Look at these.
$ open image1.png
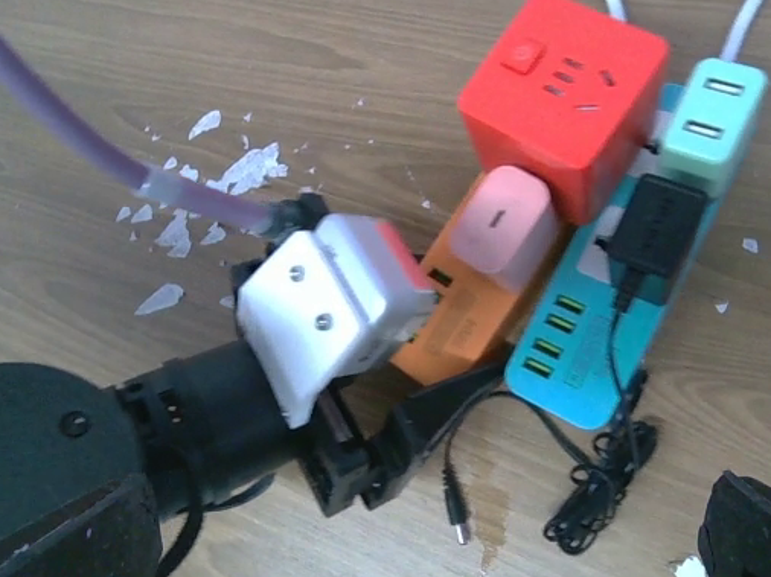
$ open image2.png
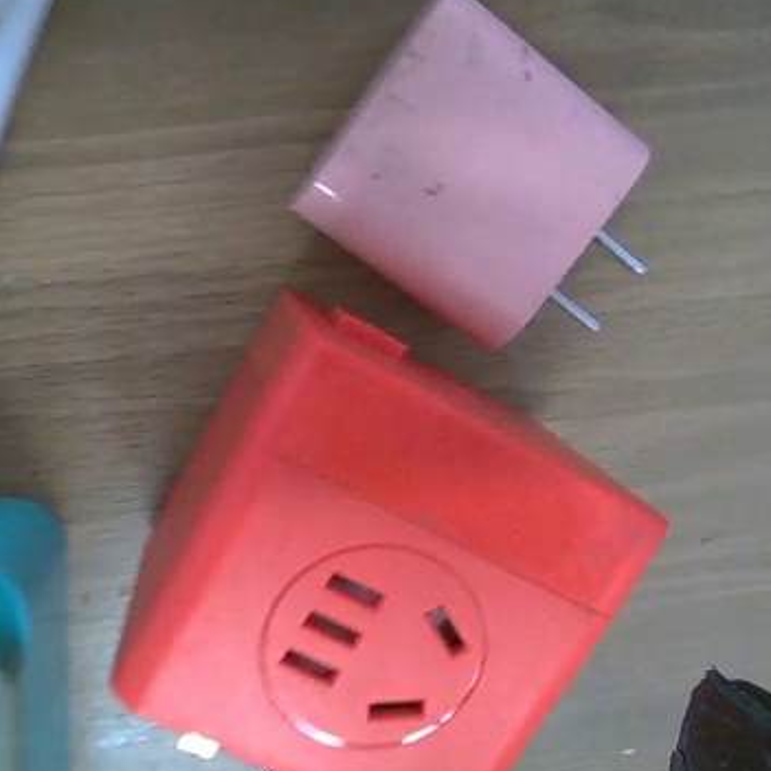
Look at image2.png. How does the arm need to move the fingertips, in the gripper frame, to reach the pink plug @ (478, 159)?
1.2 in right, 2.0 in up and 2.6 in forward
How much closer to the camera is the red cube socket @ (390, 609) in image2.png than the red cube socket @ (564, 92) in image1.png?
4.3 in
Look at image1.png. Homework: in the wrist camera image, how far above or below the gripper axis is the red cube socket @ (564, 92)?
1.8 in up
